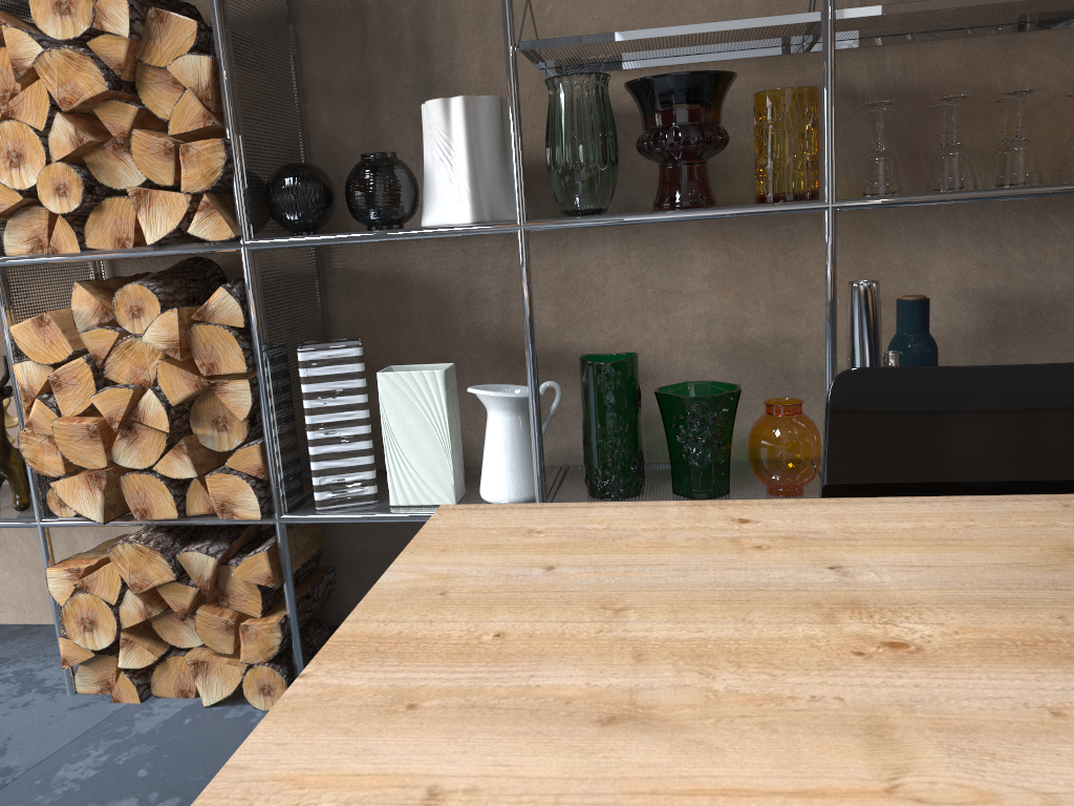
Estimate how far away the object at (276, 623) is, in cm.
215.4
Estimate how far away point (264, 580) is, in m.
2.100
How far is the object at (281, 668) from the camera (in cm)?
215.1
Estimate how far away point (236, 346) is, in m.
1.970
